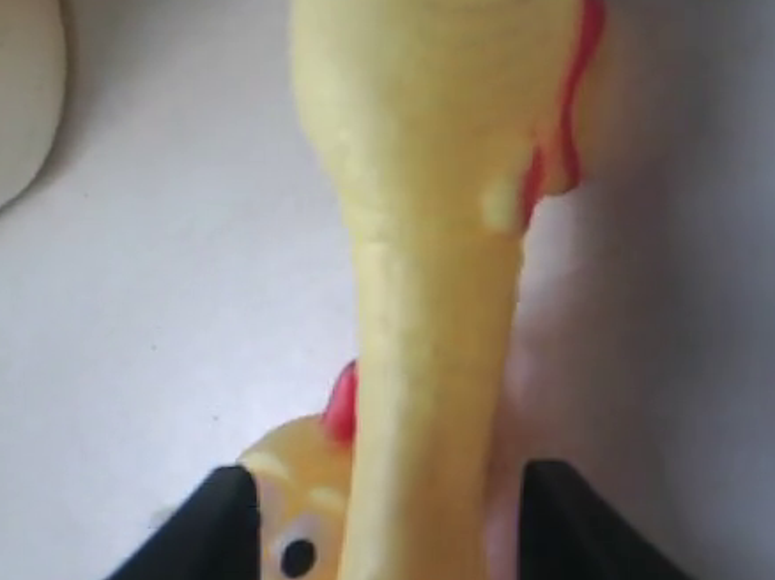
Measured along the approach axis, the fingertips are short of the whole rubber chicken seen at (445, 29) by 1 inch.
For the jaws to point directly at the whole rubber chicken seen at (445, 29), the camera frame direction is up.
